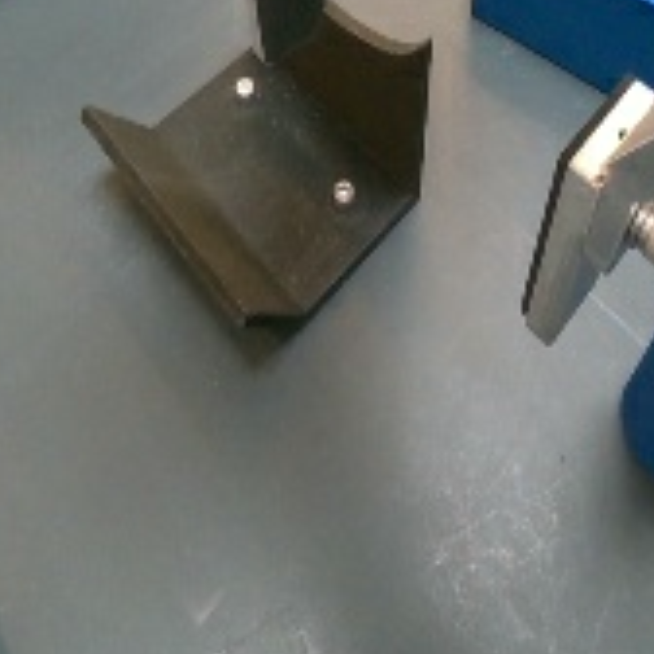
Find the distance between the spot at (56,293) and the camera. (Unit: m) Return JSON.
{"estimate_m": 0.288}

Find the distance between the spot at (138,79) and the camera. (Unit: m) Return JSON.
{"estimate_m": 0.340}

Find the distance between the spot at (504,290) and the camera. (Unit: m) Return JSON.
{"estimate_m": 0.274}

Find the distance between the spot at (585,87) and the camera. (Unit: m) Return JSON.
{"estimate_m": 0.319}

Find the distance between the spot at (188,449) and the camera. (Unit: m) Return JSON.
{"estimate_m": 0.255}

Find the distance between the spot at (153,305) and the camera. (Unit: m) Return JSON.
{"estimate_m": 0.283}

